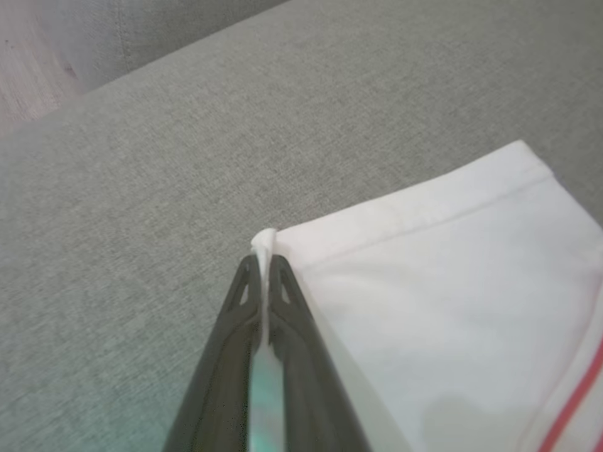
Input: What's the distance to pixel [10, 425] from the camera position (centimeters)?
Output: around 7.7 centimeters
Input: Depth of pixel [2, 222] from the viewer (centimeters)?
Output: around 10.6 centimeters
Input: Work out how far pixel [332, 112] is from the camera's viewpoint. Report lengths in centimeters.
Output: around 13.8 centimeters
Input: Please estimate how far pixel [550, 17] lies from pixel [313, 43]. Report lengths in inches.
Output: around 5.3 inches
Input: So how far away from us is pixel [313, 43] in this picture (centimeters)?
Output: around 16.1 centimeters
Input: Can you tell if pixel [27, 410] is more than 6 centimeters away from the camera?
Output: yes
